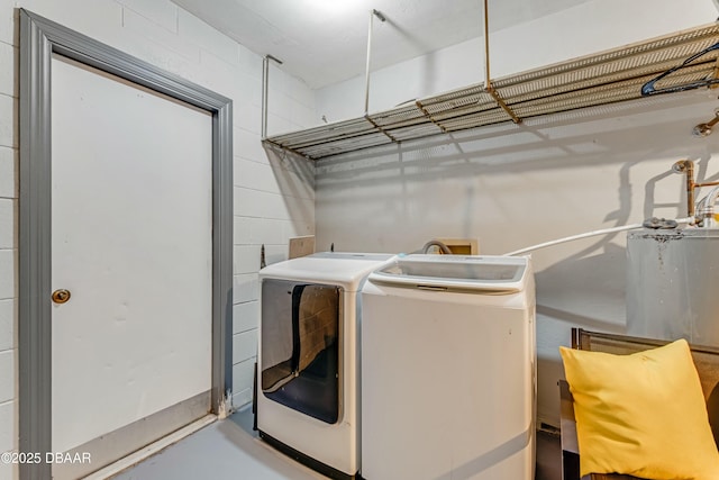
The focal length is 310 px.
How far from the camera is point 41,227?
4.42 feet

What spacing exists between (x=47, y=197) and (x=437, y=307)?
178 centimetres

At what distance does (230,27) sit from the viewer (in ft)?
6.61

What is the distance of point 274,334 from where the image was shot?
70.7 inches

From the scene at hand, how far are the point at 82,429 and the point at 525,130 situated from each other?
3.00 meters

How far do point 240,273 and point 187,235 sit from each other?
0.45m

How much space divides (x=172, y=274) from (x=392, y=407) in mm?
1484

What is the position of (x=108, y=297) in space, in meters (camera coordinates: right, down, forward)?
(-1.31, 0.30, 1.61)

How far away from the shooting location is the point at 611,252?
1759mm

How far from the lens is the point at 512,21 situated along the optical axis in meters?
1.96

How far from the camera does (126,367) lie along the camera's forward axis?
1.67 meters

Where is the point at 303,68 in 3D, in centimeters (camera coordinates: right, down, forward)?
(-45, -140, 250)

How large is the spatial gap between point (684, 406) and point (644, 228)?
82 centimetres

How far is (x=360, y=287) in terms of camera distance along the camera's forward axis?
1.54m

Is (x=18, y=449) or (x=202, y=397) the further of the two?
(x=202, y=397)

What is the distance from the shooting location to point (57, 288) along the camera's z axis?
1.43m

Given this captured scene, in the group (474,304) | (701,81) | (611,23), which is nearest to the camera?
(474,304)

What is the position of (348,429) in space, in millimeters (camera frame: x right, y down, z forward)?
(-52, 932, 1510)

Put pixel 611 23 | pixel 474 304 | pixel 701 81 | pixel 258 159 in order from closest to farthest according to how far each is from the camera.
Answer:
pixel 474 304, pixel 701 81, pixel 611 23, pixel 258 159

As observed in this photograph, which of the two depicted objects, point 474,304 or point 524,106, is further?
point 524,106

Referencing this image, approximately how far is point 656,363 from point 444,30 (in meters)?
2.10

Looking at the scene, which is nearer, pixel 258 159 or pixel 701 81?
pixel 701 81

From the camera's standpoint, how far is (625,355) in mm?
1207
